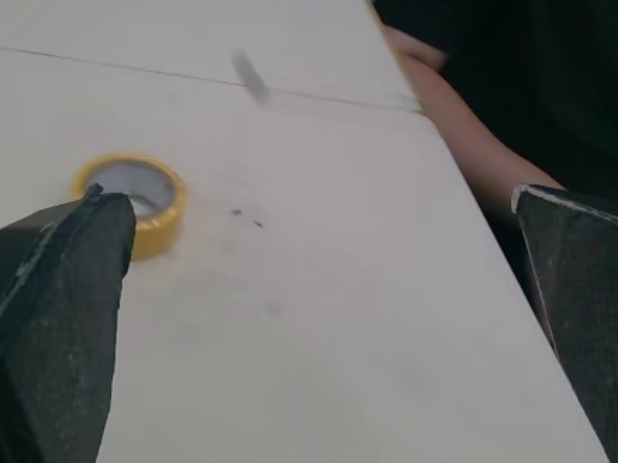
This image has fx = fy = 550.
Could you estimate how far the point at [66, 283] is from the camera? Tell me briefly. Close to 6.6 centimetres.
Checking: how far is the point at [459, 100] from my camera right now? Tell me briefly. It's 52.8 centimetres away.
Depth check: which is nearer the camera, the point at [41, 428] or the point at [213, 199]? Tell me briefly. The point at [41, 428] is nearer.
Is the camera closer to the point at [427, 124] than to the point at [607, 410]? (yes/no) No
In three-dimensional space, how far apart are the point at [607, 410] and the point at [213, 199]? Tell me briefly. 22.2 centimetres or so.
Tell me the distance from the viewpoint to the point at [99, 76]. Tell me briefly. It's 32.4 centimetres away.
Based on this photo, what's the distance between the point at [41, 428] and the point at [427, 124]? Tell me briefly. My estimate is 40.7 centimetres.
